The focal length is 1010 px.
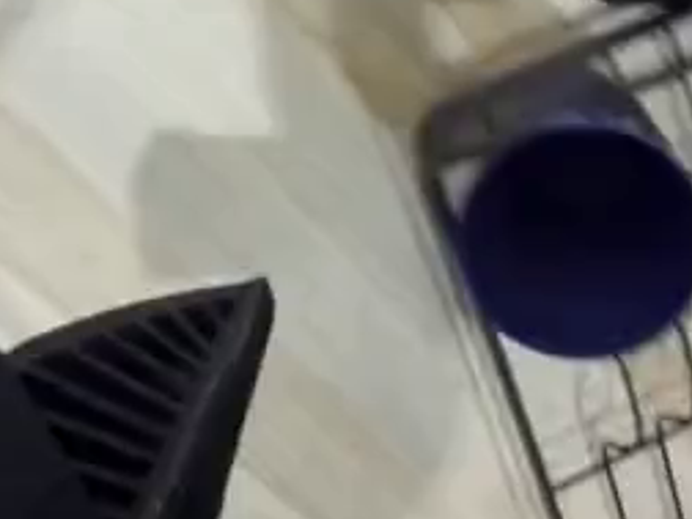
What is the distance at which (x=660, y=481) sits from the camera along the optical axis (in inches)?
18.28

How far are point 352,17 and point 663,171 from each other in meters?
0.144

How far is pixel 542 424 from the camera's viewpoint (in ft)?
1.452

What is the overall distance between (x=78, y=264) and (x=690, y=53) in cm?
25.5

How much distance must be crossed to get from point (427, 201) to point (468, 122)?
0.038 m

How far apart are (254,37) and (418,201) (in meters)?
0.090

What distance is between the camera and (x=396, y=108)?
389 millimetres

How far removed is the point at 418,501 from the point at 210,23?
0.722 feet

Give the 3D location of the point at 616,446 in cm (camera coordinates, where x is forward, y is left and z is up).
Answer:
(45.2, -12.4, -8.6)

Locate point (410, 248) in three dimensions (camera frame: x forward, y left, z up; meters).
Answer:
(0.408, -0.027, 0.005)

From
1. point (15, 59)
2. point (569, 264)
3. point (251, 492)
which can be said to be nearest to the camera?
point (569, 264)

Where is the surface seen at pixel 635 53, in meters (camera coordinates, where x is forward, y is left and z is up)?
(0.396, -0.118, 0.084)

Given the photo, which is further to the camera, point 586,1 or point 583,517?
point 583,517

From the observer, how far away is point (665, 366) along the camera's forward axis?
1.461 ft

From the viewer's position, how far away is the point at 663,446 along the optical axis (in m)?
0.454

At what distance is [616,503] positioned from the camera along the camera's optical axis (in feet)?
1.519

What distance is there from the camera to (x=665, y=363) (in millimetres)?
445

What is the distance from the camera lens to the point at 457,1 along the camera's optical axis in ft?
1.250

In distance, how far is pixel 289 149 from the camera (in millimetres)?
388

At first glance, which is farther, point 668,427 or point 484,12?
point 668,427

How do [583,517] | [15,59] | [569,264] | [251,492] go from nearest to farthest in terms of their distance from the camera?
1. [569,264]
2. [15,59]
3. [251,492]
4. [583,517]

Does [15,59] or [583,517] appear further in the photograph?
[583,517]

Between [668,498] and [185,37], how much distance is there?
30.4 cm
